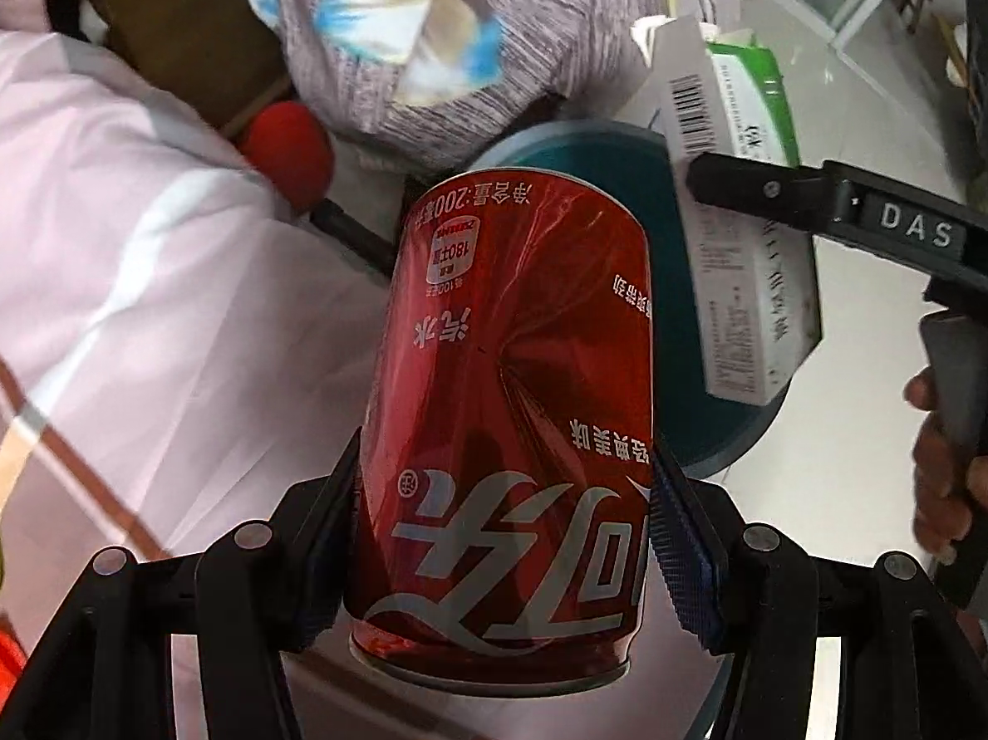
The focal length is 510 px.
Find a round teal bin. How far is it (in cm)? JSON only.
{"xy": [735, 438], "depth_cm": 26.0}
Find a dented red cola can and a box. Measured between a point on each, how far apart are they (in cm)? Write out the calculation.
Dented red cola can: at (511, 404), depth ≈ 7.7 cm
Box: at (744, 288), depth ≈ 18.1 cm
Offset in the image plane ≈ 9.4 cm
Depth offset = 18.1 − 7.7 = 10.4 cm
Total distance = √(offset in the image plane² + depth offset²) = √(9.4² + 10.4²) = 14.0 cm
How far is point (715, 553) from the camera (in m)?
0.071
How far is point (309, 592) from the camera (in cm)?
6.6
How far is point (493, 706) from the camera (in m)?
0.140
